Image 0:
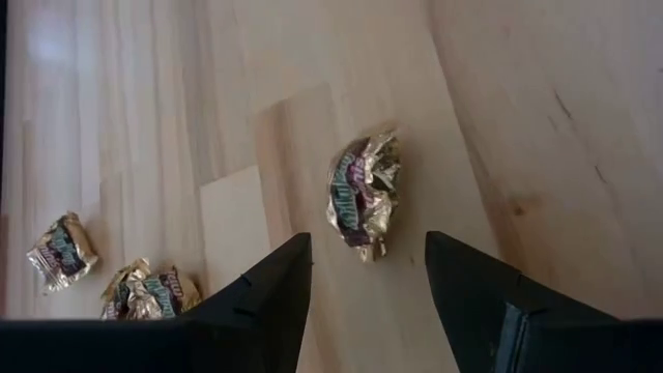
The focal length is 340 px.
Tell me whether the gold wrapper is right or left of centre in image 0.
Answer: left
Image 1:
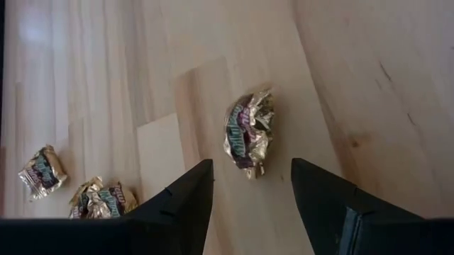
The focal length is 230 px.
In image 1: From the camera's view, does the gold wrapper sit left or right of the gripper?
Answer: left
